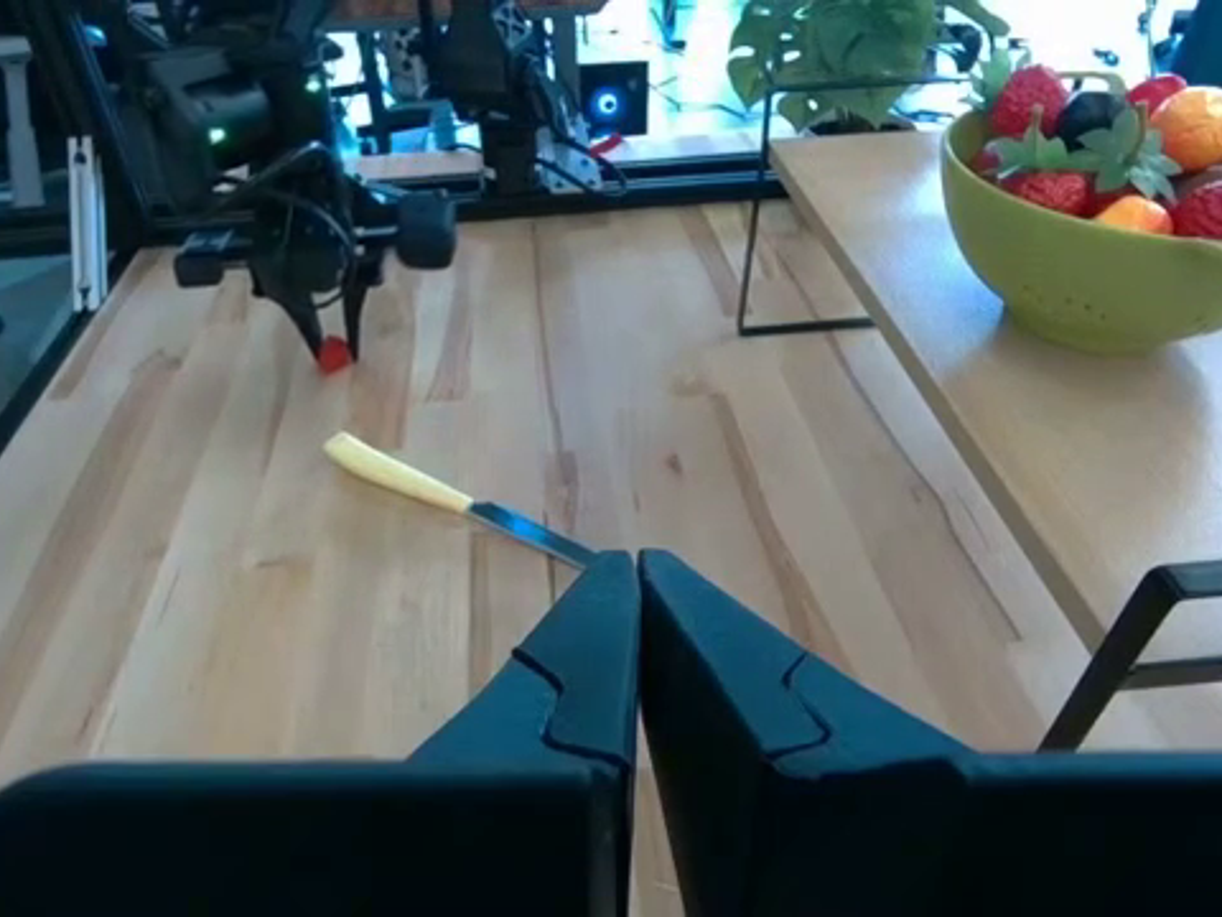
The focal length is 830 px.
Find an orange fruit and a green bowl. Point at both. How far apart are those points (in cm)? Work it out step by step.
Orange fruit: at (1200, 118), depth ≈ 29.0 cm
Green bowl: at (1116, 291), depth ≈ 28.6 cm
Difference in the image plane ≈ 7.0 cm
Depth difference = 29.0 − 28.6 = 0.4 cm
Distance = √(difference in the image plane² + depth difference²) = √(7.0² + 0.4²) = 7.0 cm
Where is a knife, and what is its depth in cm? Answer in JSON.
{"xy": [380, 469], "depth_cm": 51.0}
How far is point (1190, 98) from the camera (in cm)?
29.2
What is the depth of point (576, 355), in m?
0.612
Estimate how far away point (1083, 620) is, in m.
0.256
